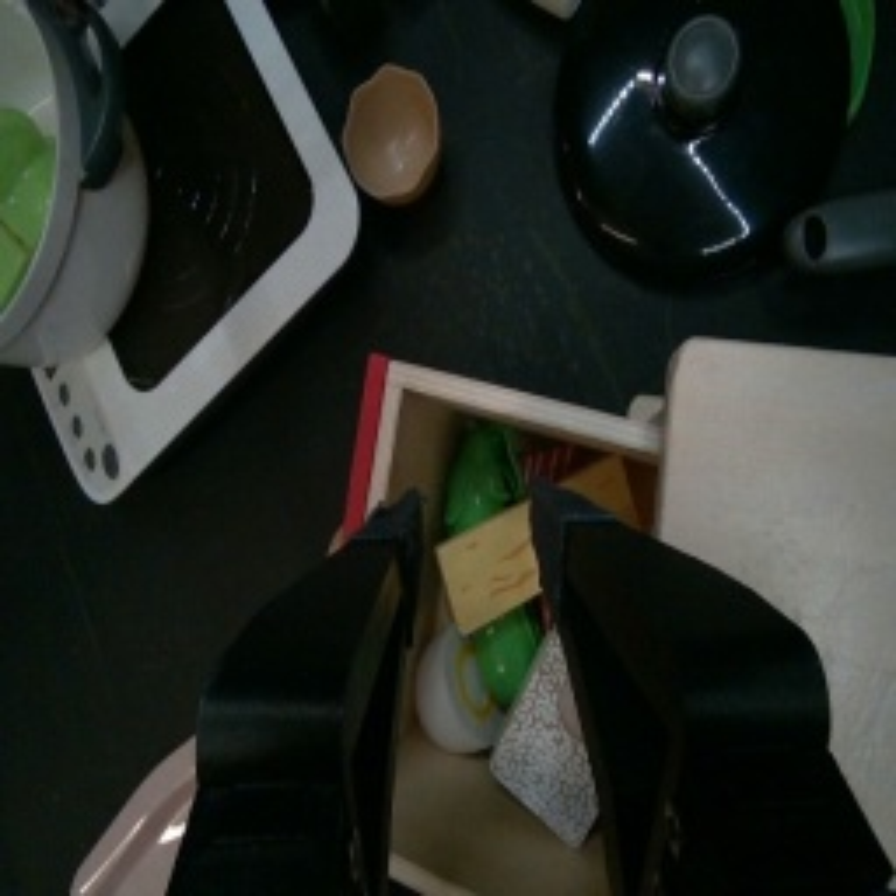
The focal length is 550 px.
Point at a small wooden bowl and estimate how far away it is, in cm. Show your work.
Location: (397, 134)
Endpoints: (341, 134), (439, 134)
Apparent size = 439 - 341 = 98 px
True size: about 4.4 cm
Depth = focal length * true size / apparent size = 550 * 4.4 / 98 = 24.7 cm
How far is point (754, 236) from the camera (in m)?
0.217
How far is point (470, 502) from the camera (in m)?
0.209
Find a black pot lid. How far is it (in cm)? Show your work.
Location: (701, 141)
Endpoints: (558, 141), (841, 141)
Apparent size = 841 - 558 = 283 px
True size: about 11.0 cm
Depth = focal length * true size / apparent size = 550 * 11.0 / 283 = 21.4 cm
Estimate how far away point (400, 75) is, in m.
0.247
